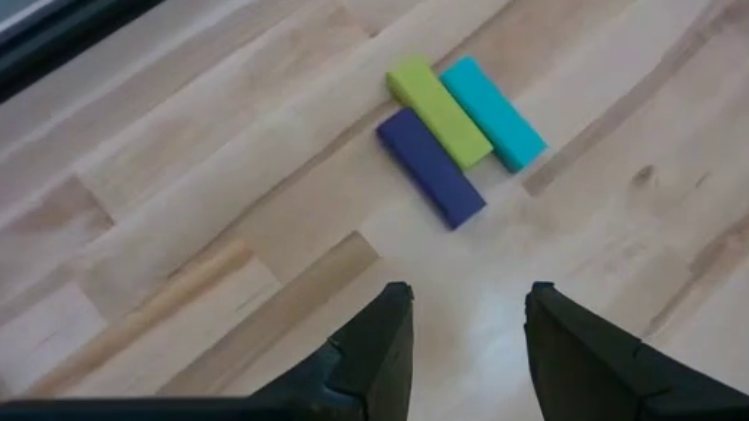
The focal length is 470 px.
the yellow-green block at <416, 85> max extent	7.6 cm
the yellow-green block at <416, 85> - width	2.4 cm
the yellow-green block at <416, 85> depth (from camera)	28.0 cm
